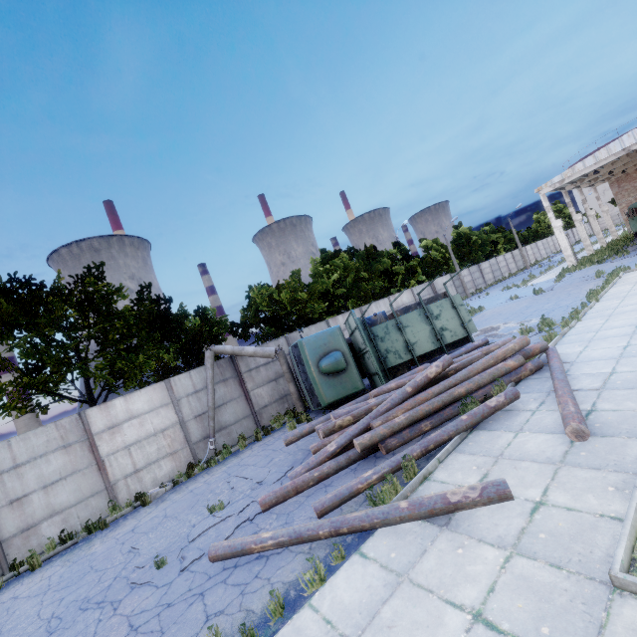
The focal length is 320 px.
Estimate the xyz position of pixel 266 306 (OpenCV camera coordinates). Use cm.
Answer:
(-312, -74, 1905)

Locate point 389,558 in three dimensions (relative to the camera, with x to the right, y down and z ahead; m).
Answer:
(1.04, 3.51, 4.65)

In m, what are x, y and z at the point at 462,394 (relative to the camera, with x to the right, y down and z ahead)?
(3.82, 2.02, 8.46)

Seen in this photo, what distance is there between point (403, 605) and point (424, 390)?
20.4ft

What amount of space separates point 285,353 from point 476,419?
8.97 metres

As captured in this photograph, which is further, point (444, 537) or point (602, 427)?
point (602, 427)

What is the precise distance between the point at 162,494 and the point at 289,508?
660 cm

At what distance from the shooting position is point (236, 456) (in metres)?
12.3

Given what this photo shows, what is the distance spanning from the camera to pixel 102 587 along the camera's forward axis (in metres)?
6.79

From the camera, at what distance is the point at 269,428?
46.2ft

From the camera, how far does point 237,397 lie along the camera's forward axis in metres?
14.4

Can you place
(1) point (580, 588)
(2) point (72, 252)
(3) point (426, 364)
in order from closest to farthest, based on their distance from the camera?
(1) point (580, 588), (3) point (426, 364), (2) point (72, 252)

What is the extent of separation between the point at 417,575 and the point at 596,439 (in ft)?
12.9

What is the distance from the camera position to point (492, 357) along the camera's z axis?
9.15 metres

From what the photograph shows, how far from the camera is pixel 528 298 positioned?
23.3 meters

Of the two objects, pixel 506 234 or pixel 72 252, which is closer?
pixel 506 234

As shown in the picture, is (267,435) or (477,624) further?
(267,435)

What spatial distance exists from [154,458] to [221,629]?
29.9 feet

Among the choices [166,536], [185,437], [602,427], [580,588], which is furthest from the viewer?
[185,437]

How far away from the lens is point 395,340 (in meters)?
14.8

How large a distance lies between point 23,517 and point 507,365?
1536 centimetres

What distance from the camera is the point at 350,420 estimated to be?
885 centimetres

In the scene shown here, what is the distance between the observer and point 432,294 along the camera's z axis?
24.8 metres
